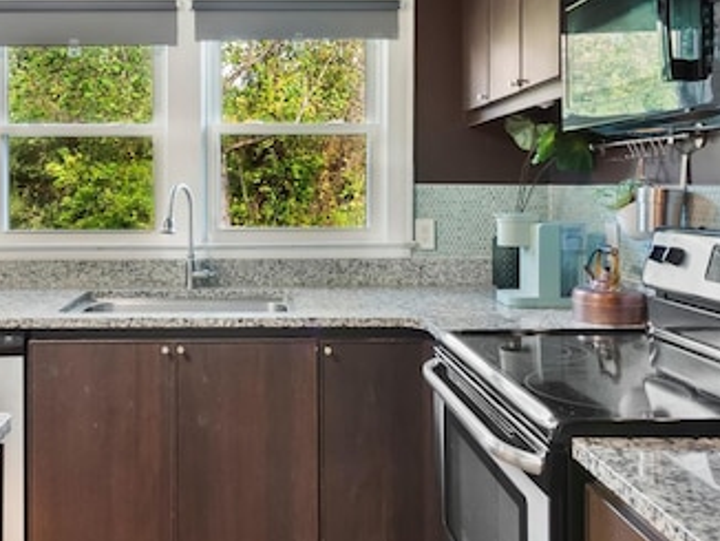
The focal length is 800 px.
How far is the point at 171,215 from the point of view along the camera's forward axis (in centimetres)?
304

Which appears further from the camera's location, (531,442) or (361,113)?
(361,113)

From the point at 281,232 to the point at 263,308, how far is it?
0.44m

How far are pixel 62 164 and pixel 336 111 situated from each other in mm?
1118

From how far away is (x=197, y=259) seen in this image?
3.07m

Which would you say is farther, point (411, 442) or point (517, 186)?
point (517, 186)

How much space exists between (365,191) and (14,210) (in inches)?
55.3

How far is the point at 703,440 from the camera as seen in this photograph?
4.43 ft

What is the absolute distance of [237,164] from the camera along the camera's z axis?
10.3 feet

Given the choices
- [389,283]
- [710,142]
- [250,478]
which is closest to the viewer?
[710,142]

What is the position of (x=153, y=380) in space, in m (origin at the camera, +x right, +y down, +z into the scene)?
(-0.65, 0.34, 2.50)

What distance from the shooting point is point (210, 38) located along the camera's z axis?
118 inches

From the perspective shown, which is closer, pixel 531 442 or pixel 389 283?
pixel 531 442

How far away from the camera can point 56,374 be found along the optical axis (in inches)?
96.8

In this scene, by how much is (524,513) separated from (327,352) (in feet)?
3.57

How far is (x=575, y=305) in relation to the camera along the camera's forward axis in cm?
232

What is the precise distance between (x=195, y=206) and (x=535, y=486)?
77.8 inches

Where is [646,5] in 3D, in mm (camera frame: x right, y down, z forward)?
(565, -530, 1633)

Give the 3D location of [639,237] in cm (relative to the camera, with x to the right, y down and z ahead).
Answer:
(82, -10, 249)

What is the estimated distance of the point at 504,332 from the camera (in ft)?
7.06

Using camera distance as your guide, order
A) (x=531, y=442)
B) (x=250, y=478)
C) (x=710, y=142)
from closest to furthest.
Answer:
(x=531, y=442), (x=710, y=142), (x=250, y=478)

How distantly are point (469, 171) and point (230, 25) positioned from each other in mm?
1092

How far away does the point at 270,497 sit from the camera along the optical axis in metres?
2.57
